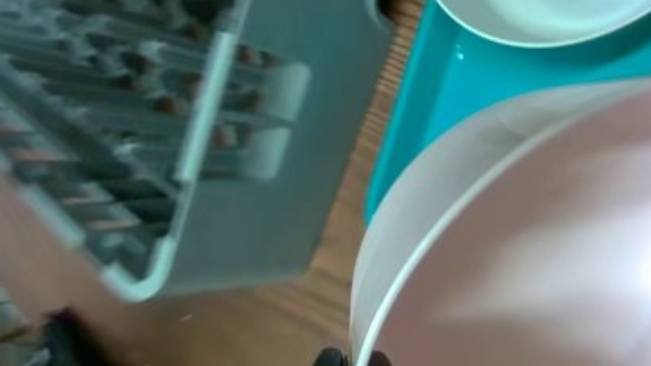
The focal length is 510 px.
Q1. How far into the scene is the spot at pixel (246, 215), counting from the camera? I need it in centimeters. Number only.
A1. 25.4

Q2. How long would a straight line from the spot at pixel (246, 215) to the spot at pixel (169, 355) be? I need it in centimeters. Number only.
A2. 19.9

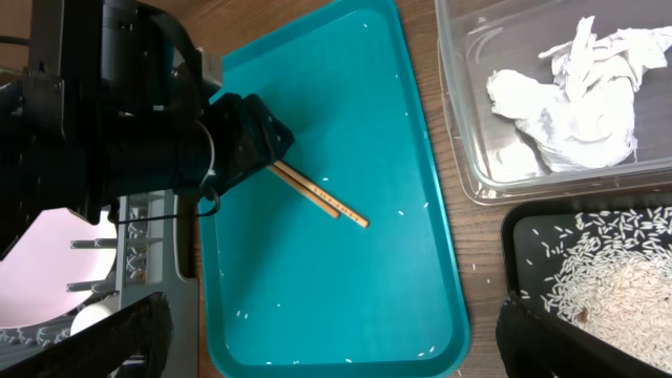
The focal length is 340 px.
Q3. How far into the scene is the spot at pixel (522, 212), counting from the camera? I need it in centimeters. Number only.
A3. 29.8

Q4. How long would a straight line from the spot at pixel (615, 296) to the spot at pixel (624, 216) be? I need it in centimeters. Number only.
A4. 6.2

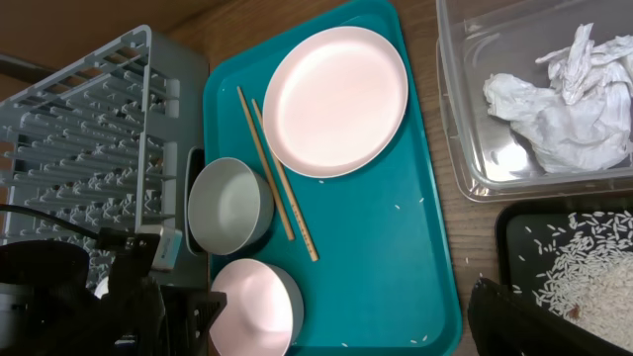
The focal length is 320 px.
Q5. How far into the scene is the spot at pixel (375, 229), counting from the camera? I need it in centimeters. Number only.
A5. 35.0

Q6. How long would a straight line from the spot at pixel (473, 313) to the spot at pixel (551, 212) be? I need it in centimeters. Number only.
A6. 24.7

